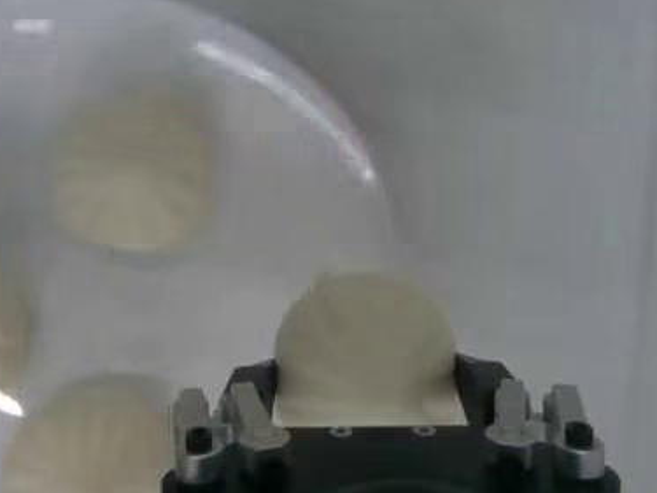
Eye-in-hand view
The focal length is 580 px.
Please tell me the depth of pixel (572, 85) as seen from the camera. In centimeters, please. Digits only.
39.5
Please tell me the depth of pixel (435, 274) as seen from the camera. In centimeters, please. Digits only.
36.8
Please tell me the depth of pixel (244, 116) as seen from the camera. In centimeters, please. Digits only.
31.4
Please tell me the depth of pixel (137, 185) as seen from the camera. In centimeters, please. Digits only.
30.4
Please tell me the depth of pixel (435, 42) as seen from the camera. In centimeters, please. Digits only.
36.0
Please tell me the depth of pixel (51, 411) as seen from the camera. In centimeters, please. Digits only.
29.5
